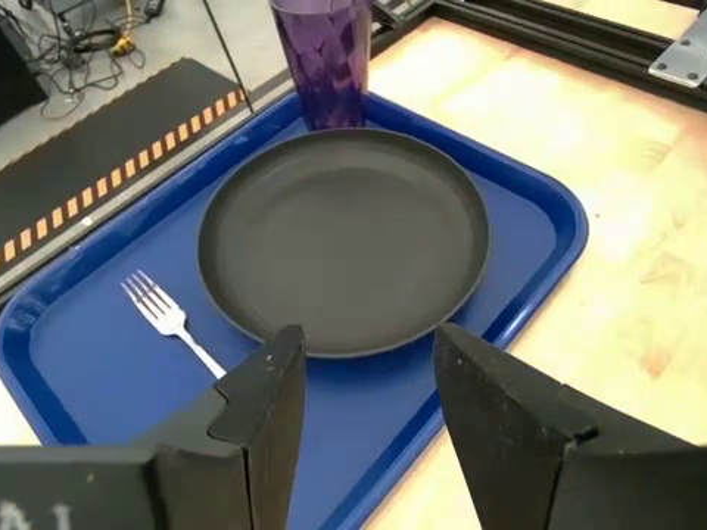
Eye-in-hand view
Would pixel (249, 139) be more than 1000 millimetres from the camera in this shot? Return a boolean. False
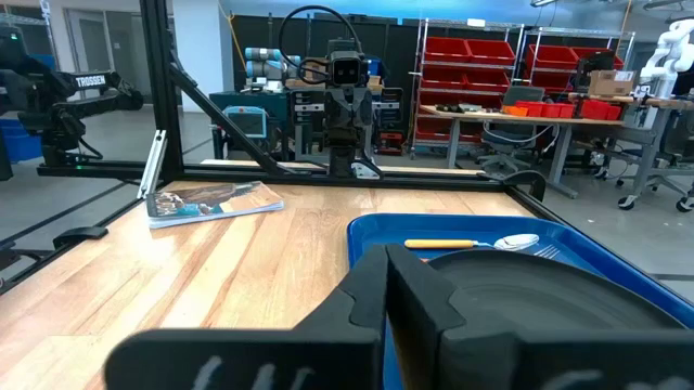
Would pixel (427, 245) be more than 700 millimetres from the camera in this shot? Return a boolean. False
